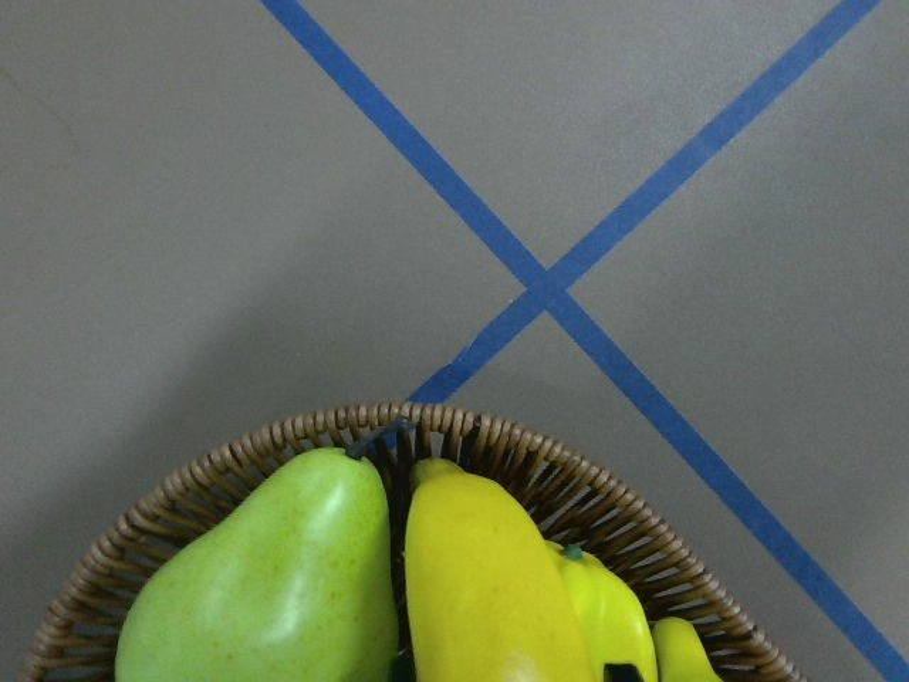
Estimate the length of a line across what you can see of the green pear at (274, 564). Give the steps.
True span ≈ 6.1 cm
Endpoints: (164, 564), (389, 564)
Span in the image = 389 - 164 = 225 px
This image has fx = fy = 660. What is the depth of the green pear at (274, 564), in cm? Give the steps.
Depth = focal length * true span / span in the image = 660 * 6.1 / 225 = 17.9 cm
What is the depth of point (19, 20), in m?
0.244
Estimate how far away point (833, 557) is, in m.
0.237
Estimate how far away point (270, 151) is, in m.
0.242
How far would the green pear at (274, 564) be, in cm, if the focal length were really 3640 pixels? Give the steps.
Depth = focal length * true span / span in the image = 3640 * 6.1 / 225 = 98.7 cm
